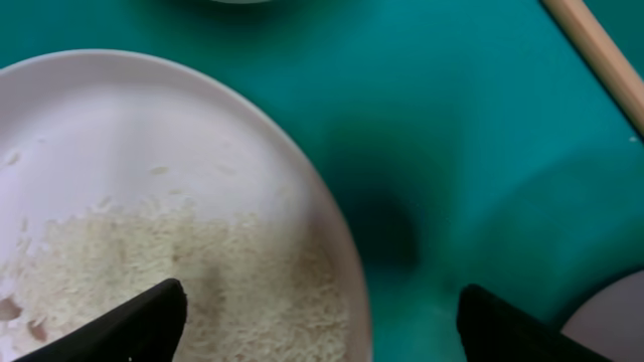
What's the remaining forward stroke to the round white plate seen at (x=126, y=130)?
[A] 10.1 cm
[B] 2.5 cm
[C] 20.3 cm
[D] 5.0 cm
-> [D]
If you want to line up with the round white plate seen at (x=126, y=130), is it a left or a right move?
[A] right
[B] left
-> [B]
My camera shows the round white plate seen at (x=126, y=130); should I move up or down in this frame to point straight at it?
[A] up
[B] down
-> [A]
